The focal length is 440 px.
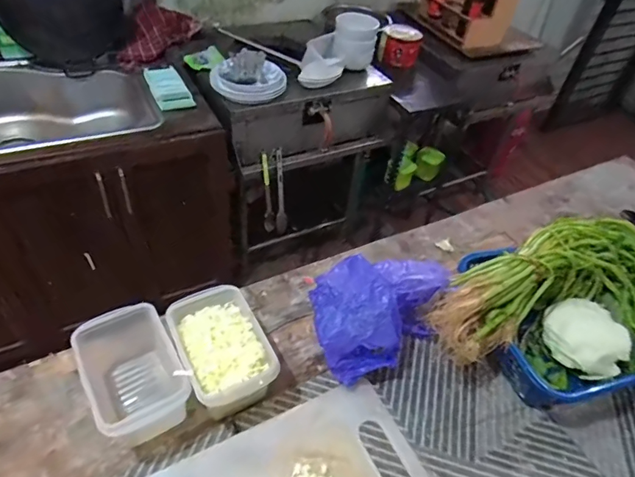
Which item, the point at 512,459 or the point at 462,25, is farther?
the point at 462,25

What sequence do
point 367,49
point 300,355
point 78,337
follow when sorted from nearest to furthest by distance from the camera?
point 78,337 < point 300,355 < point 367,49

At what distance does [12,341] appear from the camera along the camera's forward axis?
1.360 metres

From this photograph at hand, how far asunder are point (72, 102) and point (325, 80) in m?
0.824

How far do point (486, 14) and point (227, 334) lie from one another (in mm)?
1529

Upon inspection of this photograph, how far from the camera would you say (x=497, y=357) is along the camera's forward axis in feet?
2.222

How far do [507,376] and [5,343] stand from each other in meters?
1.427

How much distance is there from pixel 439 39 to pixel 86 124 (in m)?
1.330

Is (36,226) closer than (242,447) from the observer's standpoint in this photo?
No

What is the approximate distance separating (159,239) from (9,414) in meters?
0.818

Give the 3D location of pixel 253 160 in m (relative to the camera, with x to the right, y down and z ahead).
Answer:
(-0.198, -0.239, 1.364)

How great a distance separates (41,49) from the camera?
1.326 m

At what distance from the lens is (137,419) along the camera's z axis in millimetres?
516

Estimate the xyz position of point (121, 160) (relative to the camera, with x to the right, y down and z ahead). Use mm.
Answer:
(-517, -205, 1168)

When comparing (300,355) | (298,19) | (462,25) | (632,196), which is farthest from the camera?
(298,19)

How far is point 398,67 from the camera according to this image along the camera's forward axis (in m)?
1.607

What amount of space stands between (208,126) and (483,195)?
1.646 meters

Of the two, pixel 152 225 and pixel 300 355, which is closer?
pixel 300 355

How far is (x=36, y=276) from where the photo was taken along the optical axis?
1.319m

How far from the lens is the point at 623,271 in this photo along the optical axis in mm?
704

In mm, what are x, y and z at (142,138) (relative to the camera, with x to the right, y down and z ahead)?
(-466, -268, 1181)

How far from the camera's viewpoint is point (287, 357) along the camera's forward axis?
0.665 m

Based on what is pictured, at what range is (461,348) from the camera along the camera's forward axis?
1.925 feet
